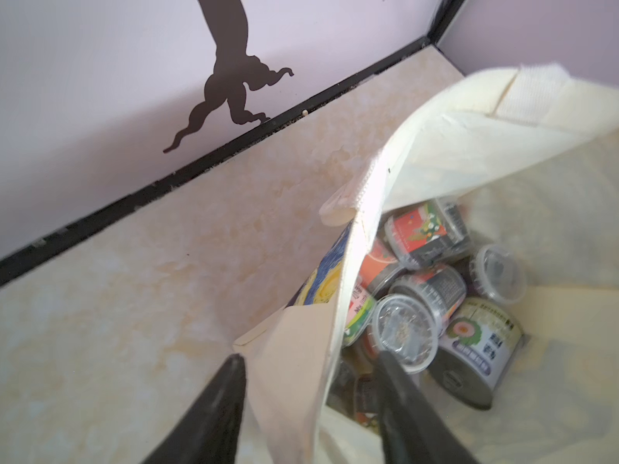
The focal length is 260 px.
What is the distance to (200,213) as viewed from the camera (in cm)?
38.7

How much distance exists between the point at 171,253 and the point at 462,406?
1.300 ft

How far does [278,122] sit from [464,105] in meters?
0.38

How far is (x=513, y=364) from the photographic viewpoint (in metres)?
0.29

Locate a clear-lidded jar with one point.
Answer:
(404, 333)

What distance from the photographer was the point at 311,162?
1.494 ft

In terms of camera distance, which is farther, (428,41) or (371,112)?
(428,41)

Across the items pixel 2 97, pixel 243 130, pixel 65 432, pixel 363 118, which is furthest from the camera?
pixel 363 118

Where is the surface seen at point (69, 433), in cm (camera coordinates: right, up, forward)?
(-25.7, -20.2, 28.0)

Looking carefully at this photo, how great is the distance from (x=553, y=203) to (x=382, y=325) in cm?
21.9

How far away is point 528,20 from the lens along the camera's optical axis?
0.58 metres

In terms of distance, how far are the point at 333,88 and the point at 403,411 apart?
593 mm

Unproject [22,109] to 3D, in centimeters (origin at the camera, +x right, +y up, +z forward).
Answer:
(-27.4, 11.0, 23.9)

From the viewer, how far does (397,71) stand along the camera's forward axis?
573 millimetres

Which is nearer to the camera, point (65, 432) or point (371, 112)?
point (65, 432)

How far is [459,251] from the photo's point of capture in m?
0.32

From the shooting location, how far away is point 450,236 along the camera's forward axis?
0.993 feet

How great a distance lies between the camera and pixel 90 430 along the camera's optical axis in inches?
11.18
